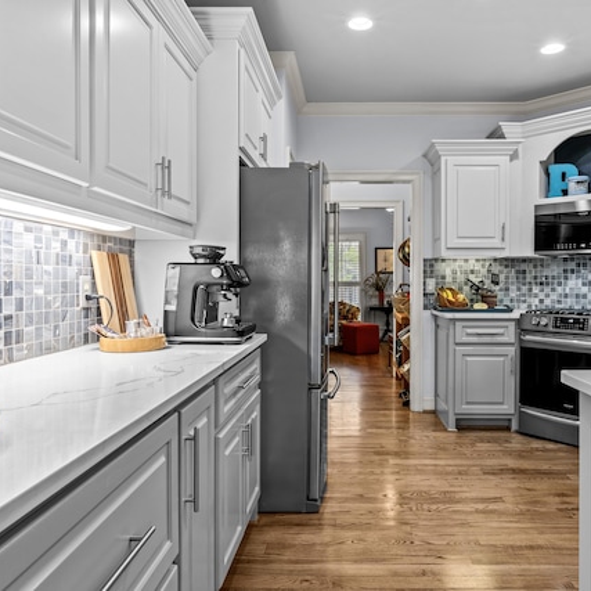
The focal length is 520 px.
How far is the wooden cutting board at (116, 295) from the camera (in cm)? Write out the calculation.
Edge pixels: (108, 251), (122, 332)
Real span ≈ 36.1 cm
Span in the image = √((122 - 108)² + (332 - 251)²) = 82 px
Distance = focal length × real span / span in the image = 520 × 36.1 / 82 = 228.9 cm
